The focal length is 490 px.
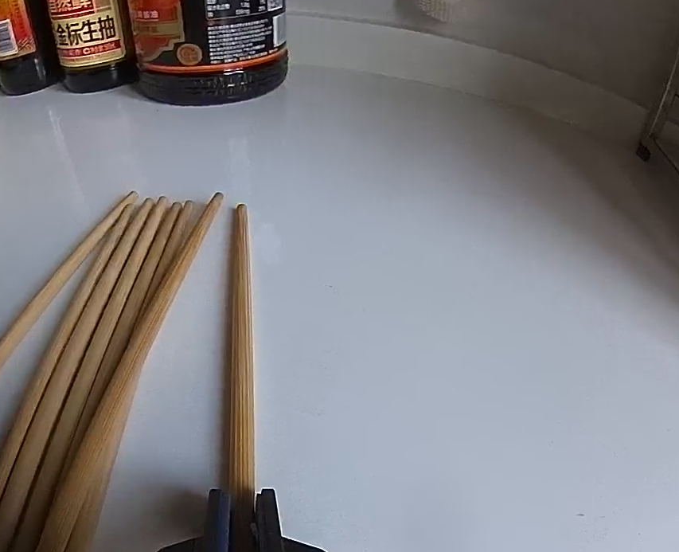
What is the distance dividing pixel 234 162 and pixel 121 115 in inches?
4.09

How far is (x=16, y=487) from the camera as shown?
105mm

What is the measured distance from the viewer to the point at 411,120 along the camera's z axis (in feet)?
0.978

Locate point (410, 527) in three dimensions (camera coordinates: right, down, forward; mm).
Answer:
(22, 66, 120)

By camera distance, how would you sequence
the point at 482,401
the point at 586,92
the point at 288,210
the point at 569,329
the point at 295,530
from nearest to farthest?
the point at 295,530 < the point at 482,401 < the point at 569,329 < the point at 288,210 < the point at 586,92

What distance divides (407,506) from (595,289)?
0.469 feet

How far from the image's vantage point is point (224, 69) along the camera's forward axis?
275mm

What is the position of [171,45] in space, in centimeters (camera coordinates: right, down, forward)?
(-9.0, -14.3, 25.9)

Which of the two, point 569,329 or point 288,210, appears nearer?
point 569,329

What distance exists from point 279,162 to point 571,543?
20.7 cm

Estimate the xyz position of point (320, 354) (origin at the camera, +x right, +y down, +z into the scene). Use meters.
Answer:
(-0.006, 0.025, 0.158)

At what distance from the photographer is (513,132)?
31.3cm

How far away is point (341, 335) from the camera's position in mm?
165

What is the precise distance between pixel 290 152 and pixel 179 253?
0.320 ft

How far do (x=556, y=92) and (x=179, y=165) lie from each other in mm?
287

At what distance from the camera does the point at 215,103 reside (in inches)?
11.38

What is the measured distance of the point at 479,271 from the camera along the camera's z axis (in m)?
0.200

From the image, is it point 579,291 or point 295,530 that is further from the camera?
point 579,291

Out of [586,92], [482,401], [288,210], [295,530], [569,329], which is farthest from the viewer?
[586,92]

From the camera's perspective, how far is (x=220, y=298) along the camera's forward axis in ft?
0.560

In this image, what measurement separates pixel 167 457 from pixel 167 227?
0.100 m

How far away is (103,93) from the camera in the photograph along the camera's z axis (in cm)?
30.9

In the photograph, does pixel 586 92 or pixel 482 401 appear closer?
pixel 482 401
